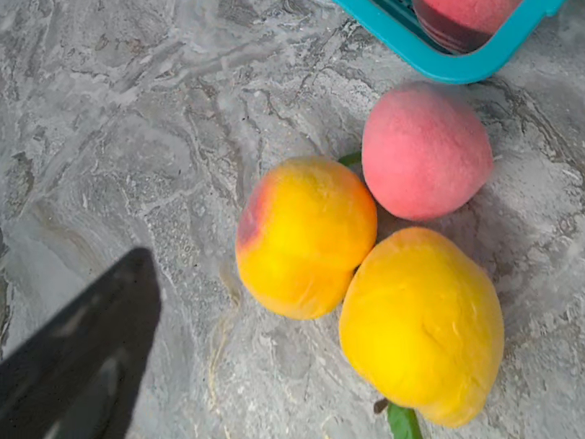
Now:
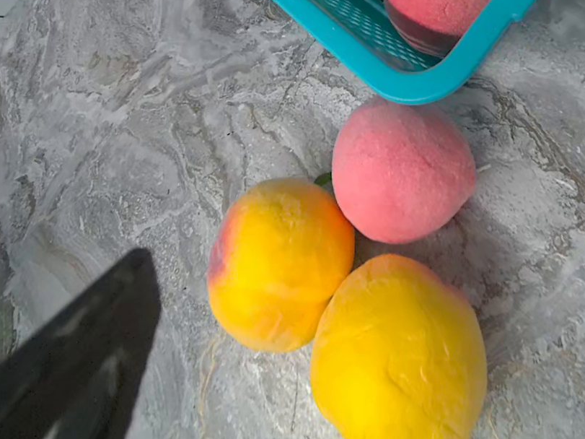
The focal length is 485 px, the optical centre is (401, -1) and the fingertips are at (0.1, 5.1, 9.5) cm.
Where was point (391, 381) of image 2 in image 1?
[427, 333]
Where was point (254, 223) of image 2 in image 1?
[291, 191]
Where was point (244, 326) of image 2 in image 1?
[273, 291]
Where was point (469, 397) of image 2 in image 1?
[491, 354]
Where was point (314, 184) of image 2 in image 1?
[339, 163]
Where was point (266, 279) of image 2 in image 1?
[300, 244]
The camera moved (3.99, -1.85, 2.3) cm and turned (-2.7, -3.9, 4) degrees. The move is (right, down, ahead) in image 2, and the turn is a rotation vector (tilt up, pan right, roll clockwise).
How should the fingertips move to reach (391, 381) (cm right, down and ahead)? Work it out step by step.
Match in image 1: (427, 333)
Lens distortion: small
With the camera's turn undone = (427, 333) rotated by (2.7, 3.9, -4) degrees = (481, 299)
Disparity in x = 481 - 391 = 90 px
Pixels from centre = 481 - 401 = 80 px
Depth = (focal length * move right - pixels from centre * move ahead) / disparity = (485 * 3.99 - 80 * 2.3) / 90 = (1935.15 - 184) / 90 = 1751.15 / 90 = 19.5 cm
Right of the camera ~ -0.4 cm
Down from the camera ~ 14.3 cm
Offset = (right, down, depth) - fingertips = (-0.4, 14.3, 19.5) - (0.1, 5.1, 9.5) = (-0.5, 9.2, 10.0) cm
Would the fingertips close on that exact spot? no
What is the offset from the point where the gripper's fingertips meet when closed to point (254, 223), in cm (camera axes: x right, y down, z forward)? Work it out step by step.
Match in image 1: (291, 191)
Lens distortion: small
With the camera's turn undone = (291, 191) rotated by (2.7, 3.9, -4) degrees = (339, 169)
Disparity in x = 339 - 254 = 85 px
Pixels from centre = 339 - 401 = -62 px
Depth = (focal length * move right - pixels from centre * move ahead) / disparity = (485 * 3.99 - (-62) * 2.3) / 85 = (1935.15 - (-142.6)) / 85 = 2077.75 / 85 = 24.4 cm
Right of the camera ~ -7.4 cm
Down from the camera ~ 10.5 cm
Offset = (right, down, depth) - fingertips = (-7.4, 10.5, 24.4) - (0.1, 5.1, 9.5) = (-7.5, 5.4, 14.9) cm
Would the fingertips close on that exact spot? no
